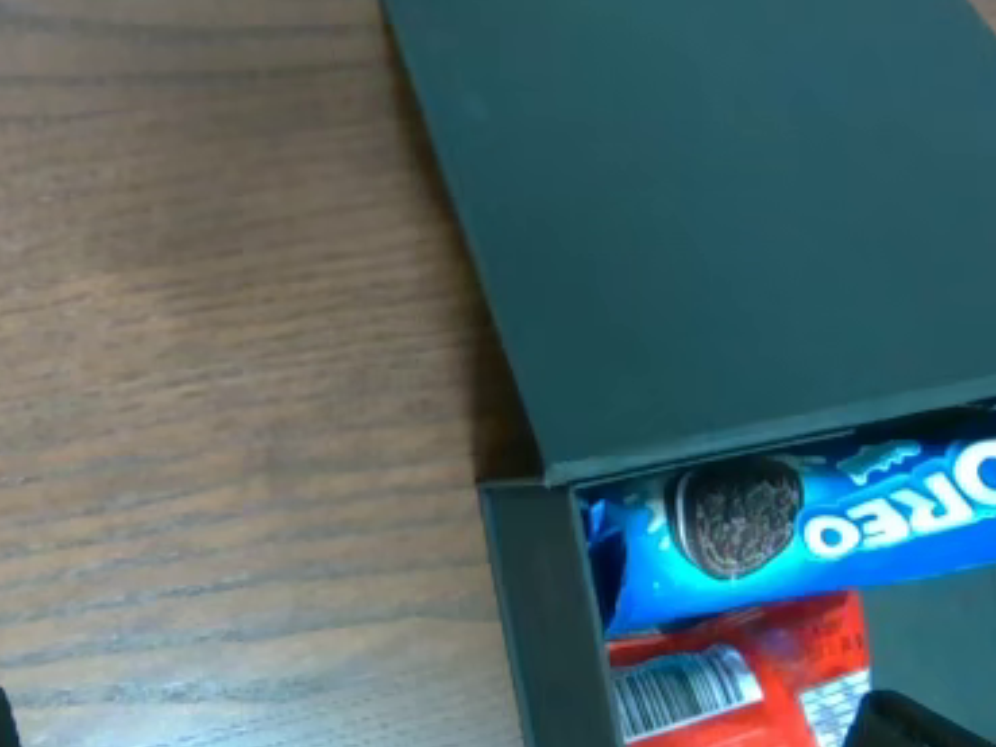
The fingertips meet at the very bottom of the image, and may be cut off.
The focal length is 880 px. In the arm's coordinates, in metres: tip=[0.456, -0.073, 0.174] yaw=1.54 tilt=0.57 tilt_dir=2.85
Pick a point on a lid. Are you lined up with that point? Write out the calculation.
Lid: at (808, 235)
Spot straight below the gripper: (322, 585)
Gap right in the picture ≈ 0.128 m
Gap up in the picture ≈ 0.101 m
Picture right, in the arm's axes = (cos(yaw), sin(yaw)) = (cos(1.54), sin(1.54)) = (0.031, 1.000)
Picture up, in the arm's axes = (-sin(yaw), cos(yaw)) = (-1.000, 0.031)
Move = gap right × picture right + gap up × picture up = 0.128 × (0.031, 1.000) + 0.101 × (-1.000, 0.031) = (-0.097, 0.131) m
Goal = tip + move = (0.456, -0.073) + (-0.097, 0.131) = (0.359, 0.058) m
Length of the move = √((-0.097)² + 0.131²) = 0.163 m
Lined up (within 0.02 m)? 0.163 ≥ 0.02, so no
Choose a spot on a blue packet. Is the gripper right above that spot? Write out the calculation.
Blue packet: at (867, 508)
Spot straight below the gripper: (322, 585)
Gap right in the picture ≈ 0.156 m
Gap up in the picture ≈ 0.027 m
Picture right, in the arm's axes = (cos(yaw), sin(yaw)) = (cos(1.54), sin(1.54)) = (0.031, 1.000)
Picture up, in the arm's axes = (-sin(yaw), cos(yaw)) = (-1.000, 0.031)
Move = gap right × picture right + gap up × picture up = 0.156 × (0.031, 1.000) + 0.027 × (-1.000, 0.031) = (-0.022, 0.157) m
Goal = tip + move = (0.456, -0.073) + (-0.022, 0.157) = (0.434, 0.084) m
Length of the move = √((-0.022)² + 0.157²) = 0.159 m
Lined up (within 0.02 m)? 0.159 ≥ 0.02, so no
